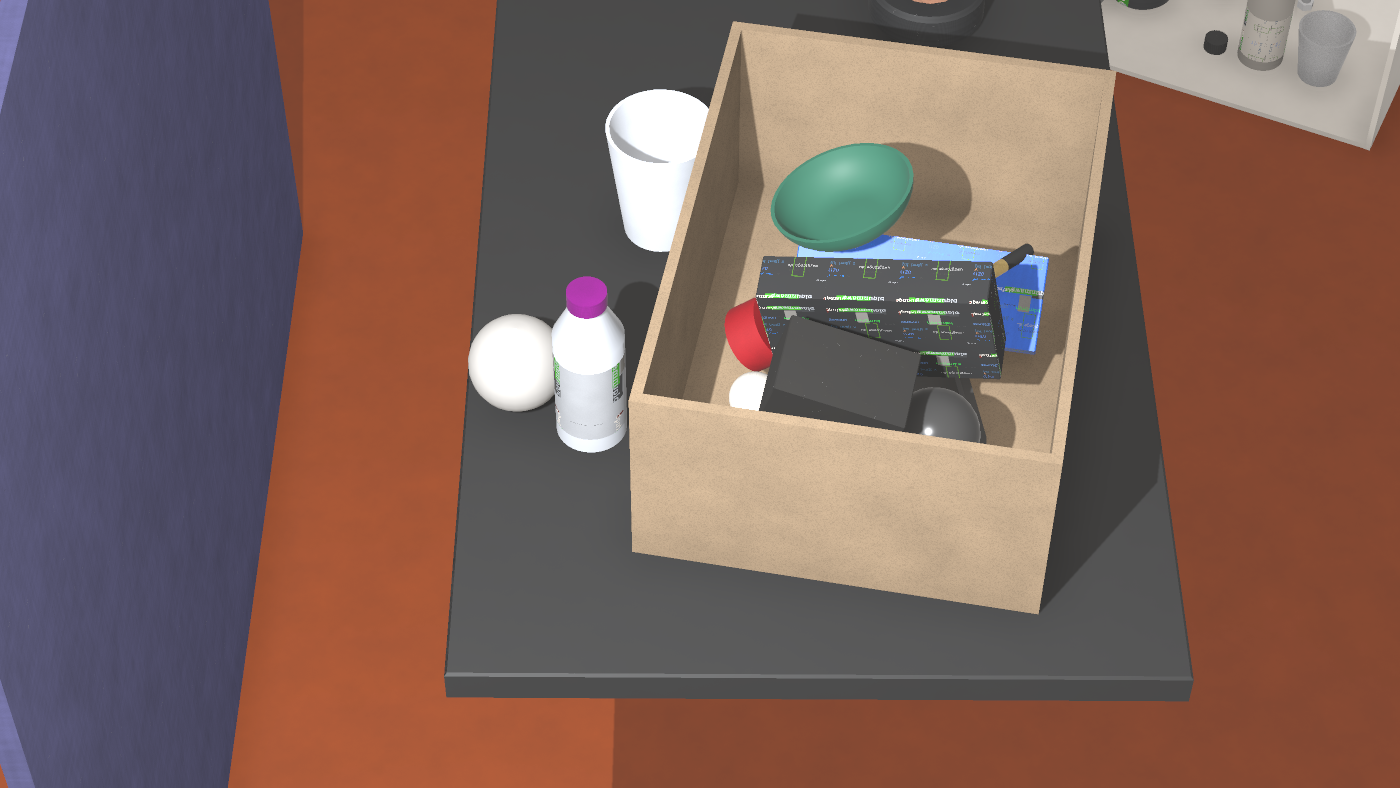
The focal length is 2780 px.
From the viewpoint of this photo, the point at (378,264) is 341 centimetres away.
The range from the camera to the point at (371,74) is 364 centimetres.
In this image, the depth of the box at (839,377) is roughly 196 centimetres.
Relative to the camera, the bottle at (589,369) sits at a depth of 204 centimetres.
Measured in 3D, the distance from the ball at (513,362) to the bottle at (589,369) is 7 centimetres.
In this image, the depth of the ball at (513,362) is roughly 208 centimetres.
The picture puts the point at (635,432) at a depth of 194 centimetres.
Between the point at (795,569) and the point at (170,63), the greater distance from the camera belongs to the point at (170,63).
